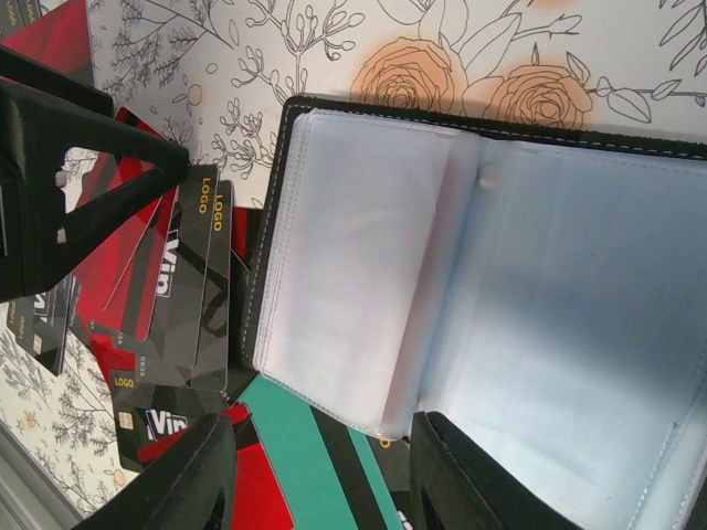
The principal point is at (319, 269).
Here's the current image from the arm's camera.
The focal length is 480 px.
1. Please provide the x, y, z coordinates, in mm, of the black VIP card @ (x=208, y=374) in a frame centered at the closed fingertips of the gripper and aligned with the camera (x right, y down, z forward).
(-50, 12, 112)
